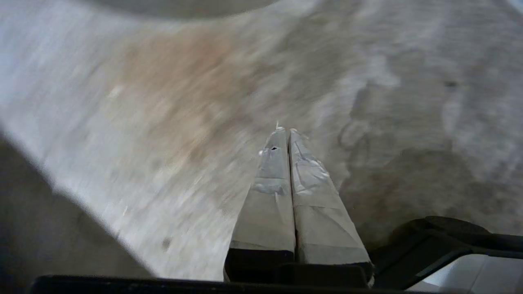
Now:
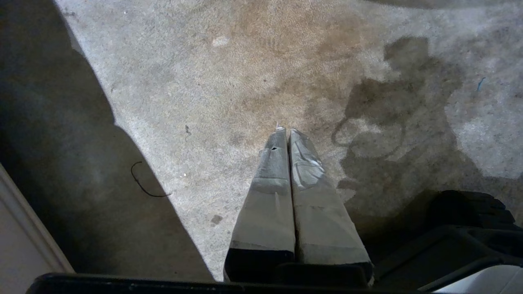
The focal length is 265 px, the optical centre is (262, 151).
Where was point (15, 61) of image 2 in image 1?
out of view
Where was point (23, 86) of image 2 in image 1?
out of view
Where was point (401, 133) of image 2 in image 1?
[361, 107]
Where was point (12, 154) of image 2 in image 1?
out of view
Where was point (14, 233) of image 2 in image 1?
out of view
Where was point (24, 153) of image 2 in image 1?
out of view
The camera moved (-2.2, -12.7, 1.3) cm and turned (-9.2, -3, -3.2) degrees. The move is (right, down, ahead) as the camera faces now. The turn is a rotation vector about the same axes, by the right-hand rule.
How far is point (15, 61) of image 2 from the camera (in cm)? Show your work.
Same point in image 1: out of view, so can't triangulate
Estimated depth ≈ 49.1 cm
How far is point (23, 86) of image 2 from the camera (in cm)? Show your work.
Same point in image 1: out of view, so can't triangulate
Estimated depth ≈ 50.0 cm
